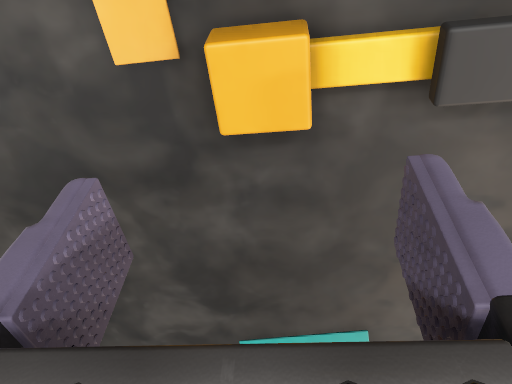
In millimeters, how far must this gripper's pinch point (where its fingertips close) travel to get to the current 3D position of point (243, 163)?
77

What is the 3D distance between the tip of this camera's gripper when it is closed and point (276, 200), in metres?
0.09

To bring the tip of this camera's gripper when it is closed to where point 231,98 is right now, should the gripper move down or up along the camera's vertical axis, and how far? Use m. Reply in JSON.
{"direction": "up", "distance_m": 0.045}

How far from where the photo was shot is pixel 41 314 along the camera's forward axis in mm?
94

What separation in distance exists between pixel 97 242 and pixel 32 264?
25 millimetres

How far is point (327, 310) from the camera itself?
281mm

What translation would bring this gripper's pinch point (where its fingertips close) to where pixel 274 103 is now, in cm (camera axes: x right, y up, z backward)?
(0.9, 4.3, -2.8)

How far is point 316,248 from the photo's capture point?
0.794ft

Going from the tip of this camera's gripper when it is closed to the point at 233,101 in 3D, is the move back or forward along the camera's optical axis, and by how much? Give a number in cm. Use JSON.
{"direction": "forward", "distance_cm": 2.8}

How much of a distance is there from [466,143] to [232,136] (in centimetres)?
11.5

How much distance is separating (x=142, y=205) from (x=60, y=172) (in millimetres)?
47

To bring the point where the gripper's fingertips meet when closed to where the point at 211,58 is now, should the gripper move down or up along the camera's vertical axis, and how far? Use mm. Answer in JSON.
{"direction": "up", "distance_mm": 58}

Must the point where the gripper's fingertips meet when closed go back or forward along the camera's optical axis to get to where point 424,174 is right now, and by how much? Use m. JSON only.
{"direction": "back", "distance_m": 0.025}

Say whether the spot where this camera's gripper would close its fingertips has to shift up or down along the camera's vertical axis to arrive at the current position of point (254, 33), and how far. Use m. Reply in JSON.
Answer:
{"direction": "up", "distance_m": 0.067}

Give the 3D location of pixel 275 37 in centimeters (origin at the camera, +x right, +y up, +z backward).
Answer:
(0.7, 5.7, -14.4)

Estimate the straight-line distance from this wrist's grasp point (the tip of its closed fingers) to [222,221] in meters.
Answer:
0.10

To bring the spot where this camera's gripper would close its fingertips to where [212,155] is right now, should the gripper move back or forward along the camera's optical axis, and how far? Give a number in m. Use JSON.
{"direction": "forward", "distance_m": 0.072}

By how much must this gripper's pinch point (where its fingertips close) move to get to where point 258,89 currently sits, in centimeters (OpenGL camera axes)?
(0.2, 4.8, -2.5)

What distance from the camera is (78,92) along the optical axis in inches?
7.26

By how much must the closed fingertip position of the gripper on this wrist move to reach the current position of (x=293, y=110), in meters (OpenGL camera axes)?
(0.016, 0.040, -0.029)
